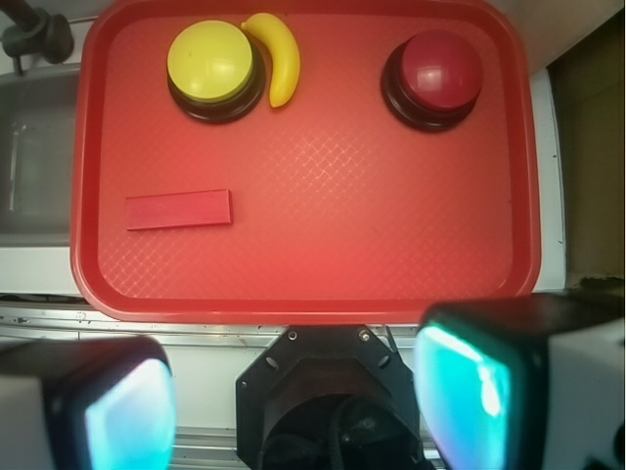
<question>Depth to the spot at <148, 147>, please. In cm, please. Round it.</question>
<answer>29</answer>
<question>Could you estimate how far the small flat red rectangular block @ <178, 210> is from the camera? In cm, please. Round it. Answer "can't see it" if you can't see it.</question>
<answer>28</answer>
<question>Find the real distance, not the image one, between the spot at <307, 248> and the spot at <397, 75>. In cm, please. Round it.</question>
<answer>17</answer>
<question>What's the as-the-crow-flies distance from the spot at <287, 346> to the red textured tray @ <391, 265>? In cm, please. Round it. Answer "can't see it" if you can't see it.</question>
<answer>11</answer>
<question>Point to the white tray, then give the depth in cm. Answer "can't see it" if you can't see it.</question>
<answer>can't see it</answer>
